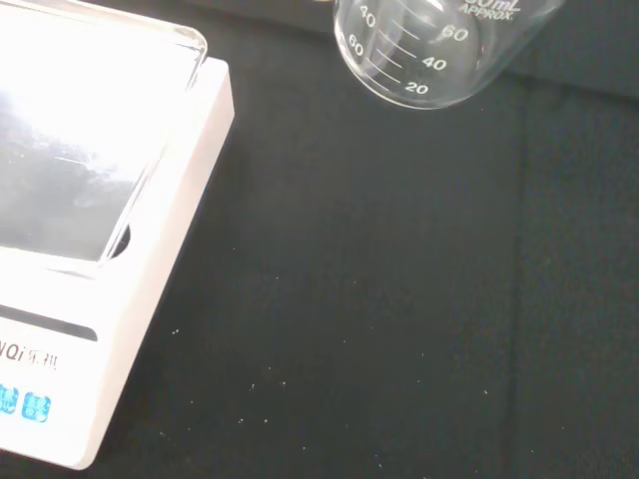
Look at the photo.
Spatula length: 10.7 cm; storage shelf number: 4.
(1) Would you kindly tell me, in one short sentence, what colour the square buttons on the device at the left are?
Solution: The square buttons are blue.
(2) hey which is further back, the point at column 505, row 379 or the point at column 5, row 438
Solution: The point at column 505, row 379
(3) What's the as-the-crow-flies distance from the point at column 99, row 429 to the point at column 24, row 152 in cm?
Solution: About 14.4 cm
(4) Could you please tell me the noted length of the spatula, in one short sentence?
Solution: The spatula's noted length is 10.7 cm.
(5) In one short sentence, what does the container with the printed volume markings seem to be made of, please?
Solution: It seems to be made of clear glass.
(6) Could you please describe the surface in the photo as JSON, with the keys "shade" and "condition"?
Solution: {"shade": "dark", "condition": "scattered with small pale specks"}
